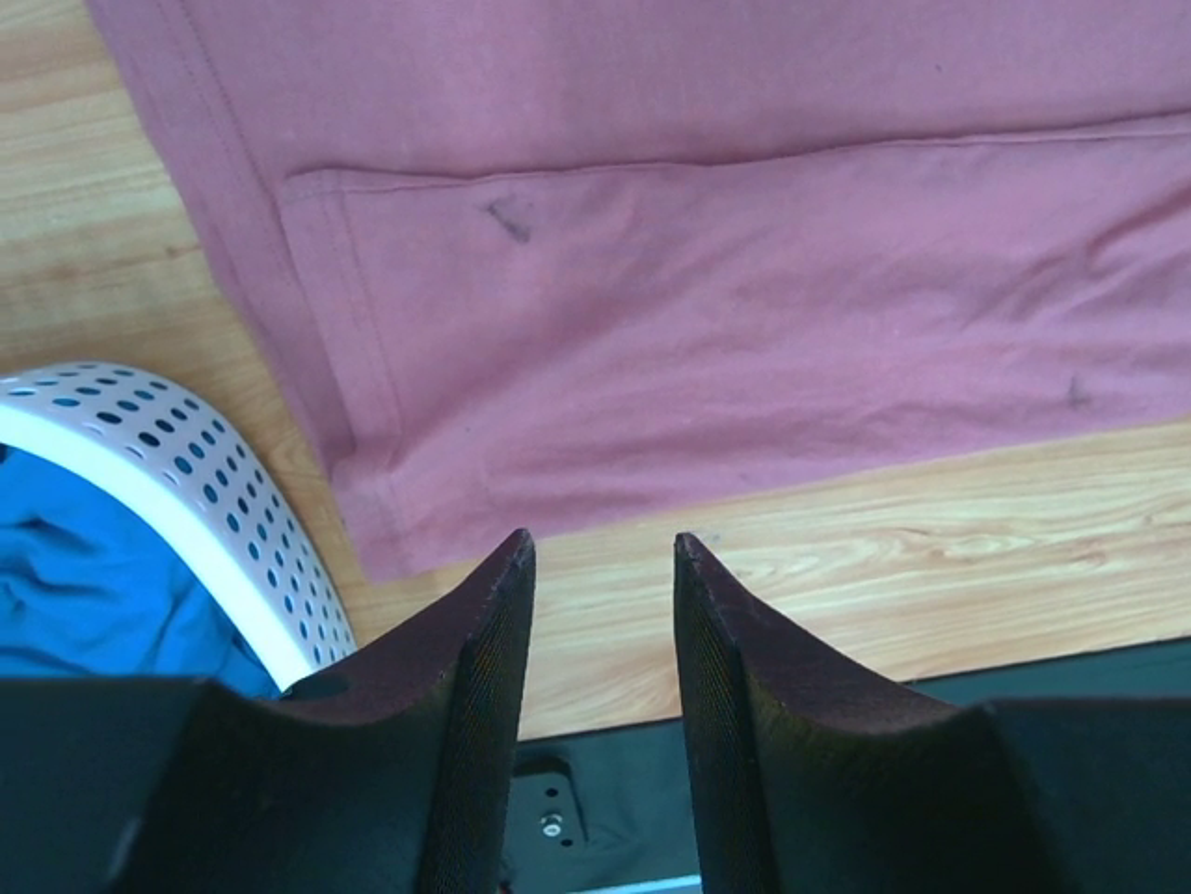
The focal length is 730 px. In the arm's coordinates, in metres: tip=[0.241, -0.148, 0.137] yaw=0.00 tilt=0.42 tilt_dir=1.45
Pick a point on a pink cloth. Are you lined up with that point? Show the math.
Pink cloth: pixel (568, 261)
Where the gripper would land: (588, 356)
Gap right in the picture ~ -0.006 m
Gap up in the picture ~ 0.035 m
Picture right, in the arm's axes = (cos(yaw), sin(yaw)) = (cos(0.00), sin(0.00)) = (1.000, 0.000)
Picture up, in the arm's axes = (-sin(yaw), cos(yaw)) = (0.000, 1.000)
Move = gap right * picture right + gap up * picture up = -0.006 * (1.000, 0.000) + 0.035 * (0.000, 1.000) = (-0.006, 0.035) m
New position = tip + move = (0.241, -0.148) + (-0.006, 0.035) = (0.235, -0.113) m
Length of the move = sqrt((-0.006)**2 + 0.035**2) = 0.036 m
Lined up (within 0.02 m)? 0.036 >= 0.02, so no
